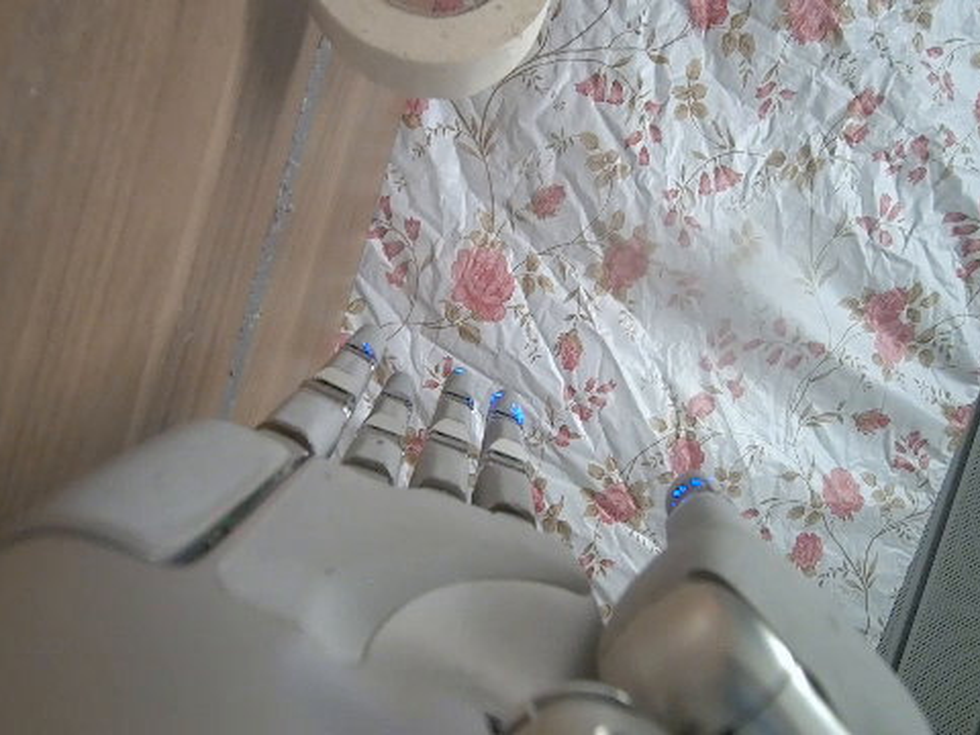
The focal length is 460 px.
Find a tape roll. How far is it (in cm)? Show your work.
Pixel: (433, 54)
Endpoints: (335, 49), (529, 49)
Size in pixels = 529 - 335 = 194 px
Actual size ≈ 8.0 cm
Distance from the camera = focal length * actual size / size in pixels = 460 * 8.0 / 194 = 19.0 cm
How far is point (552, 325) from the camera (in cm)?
54.6
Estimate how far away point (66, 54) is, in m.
0.112
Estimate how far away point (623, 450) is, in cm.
56.2
